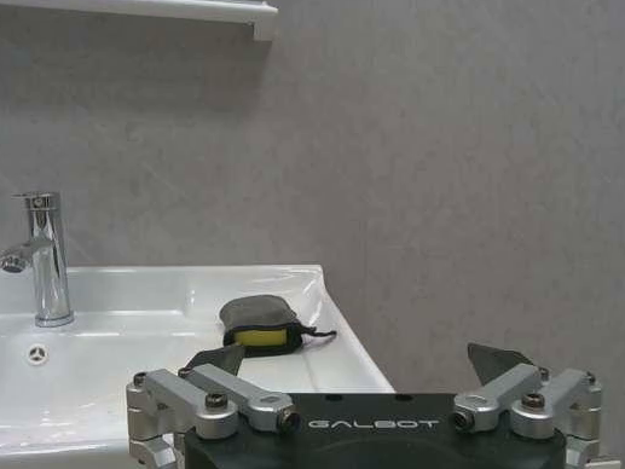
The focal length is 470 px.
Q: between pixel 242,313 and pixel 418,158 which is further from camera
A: pixel 418,158
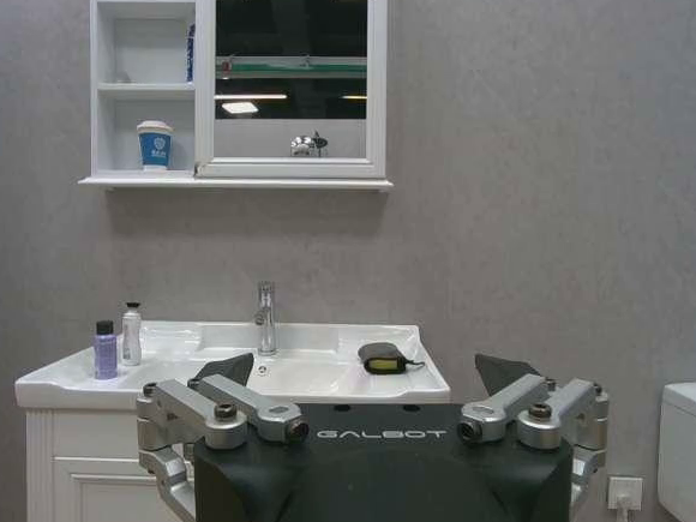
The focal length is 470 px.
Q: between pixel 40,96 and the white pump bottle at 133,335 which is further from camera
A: pixel 40,96
